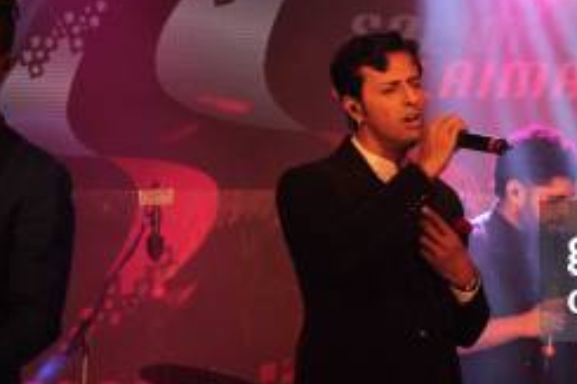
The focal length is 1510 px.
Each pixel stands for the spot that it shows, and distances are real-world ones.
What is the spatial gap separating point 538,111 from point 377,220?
15.1 feet

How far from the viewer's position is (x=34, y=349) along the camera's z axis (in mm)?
3167

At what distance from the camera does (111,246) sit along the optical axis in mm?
7559

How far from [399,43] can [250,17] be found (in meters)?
4.39

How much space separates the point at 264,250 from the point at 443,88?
1210mm

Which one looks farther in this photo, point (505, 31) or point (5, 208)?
point (505, 31)

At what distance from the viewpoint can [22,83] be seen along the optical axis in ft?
25.0

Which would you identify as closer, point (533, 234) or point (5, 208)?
point (5, 208)

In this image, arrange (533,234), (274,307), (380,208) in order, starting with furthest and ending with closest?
1. (274,307)
2. (533,234)
3. (380,208)

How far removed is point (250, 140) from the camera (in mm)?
7614

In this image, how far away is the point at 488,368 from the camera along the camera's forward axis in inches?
211

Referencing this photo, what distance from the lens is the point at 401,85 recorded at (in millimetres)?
3296

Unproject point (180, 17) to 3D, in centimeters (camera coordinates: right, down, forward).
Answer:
(-54, -88, 765)

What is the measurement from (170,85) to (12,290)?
14.8 ft

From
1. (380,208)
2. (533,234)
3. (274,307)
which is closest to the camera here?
(380,208)

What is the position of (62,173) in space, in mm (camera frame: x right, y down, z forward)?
(-490, -42, 3349)

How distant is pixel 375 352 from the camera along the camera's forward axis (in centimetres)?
314

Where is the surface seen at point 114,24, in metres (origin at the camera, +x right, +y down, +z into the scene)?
(-0.87, -0.84, 7.65)

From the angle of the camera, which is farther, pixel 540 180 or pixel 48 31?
pixel 48 31

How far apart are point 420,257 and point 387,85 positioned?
0.38 m

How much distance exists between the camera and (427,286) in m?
3.26

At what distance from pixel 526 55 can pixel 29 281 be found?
482 cm

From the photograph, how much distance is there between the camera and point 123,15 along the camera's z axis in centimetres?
766
